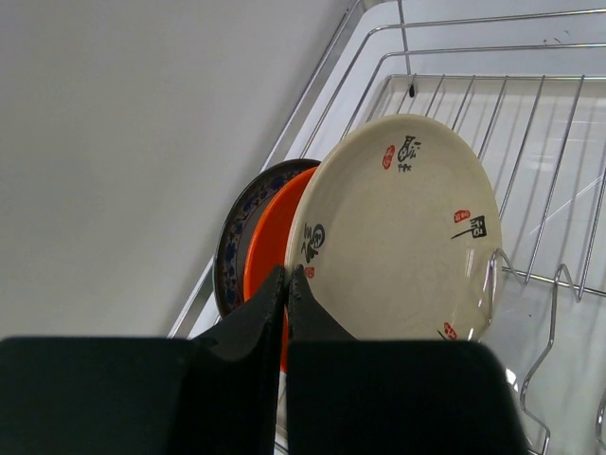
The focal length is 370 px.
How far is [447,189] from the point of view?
206 mm

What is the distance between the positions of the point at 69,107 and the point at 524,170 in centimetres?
38.6

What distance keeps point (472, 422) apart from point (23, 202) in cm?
34.0

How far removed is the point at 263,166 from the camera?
501mm

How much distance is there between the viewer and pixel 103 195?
1.093 feet

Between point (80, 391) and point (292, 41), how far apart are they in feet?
1.82

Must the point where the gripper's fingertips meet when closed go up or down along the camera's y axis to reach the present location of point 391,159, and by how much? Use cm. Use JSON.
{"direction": "up", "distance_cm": 5.2}

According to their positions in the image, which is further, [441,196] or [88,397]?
[441,196]

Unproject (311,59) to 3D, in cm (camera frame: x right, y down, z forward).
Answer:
(1.4, -26.1, 56.4)

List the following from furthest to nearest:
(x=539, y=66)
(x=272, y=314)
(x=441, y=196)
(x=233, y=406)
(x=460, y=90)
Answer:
1. (x=460, y=90)
2. (x=539, y=66)
3. (x=441, y=196)
4. (x=272, y=314)
5. (x=233, y=406)

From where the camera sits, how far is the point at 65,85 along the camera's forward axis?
0.943 ft

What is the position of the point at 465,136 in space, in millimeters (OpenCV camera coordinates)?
(161, -93, 367)

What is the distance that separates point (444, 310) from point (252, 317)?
15.2 cm

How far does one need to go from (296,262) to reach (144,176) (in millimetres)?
272

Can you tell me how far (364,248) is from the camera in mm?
184

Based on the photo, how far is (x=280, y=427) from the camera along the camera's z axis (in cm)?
6.6

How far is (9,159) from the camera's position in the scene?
26.7 centimetres

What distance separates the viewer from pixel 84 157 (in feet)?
1.02

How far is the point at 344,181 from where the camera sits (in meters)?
0.17

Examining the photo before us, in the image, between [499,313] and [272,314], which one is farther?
[499,313]

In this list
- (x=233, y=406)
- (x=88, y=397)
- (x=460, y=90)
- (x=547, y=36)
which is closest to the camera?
(x=88, y=397)

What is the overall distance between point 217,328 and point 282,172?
17.3cm

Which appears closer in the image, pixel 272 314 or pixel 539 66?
pixel 272 314

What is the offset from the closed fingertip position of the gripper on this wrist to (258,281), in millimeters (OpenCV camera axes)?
(-19, 12, 65)

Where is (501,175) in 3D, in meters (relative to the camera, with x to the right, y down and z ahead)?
(0.178, -0.049, 0.332)

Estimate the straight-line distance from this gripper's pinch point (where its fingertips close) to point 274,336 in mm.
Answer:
69

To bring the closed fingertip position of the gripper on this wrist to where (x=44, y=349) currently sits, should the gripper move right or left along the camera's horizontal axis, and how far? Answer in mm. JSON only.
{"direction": "left", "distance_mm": 18}
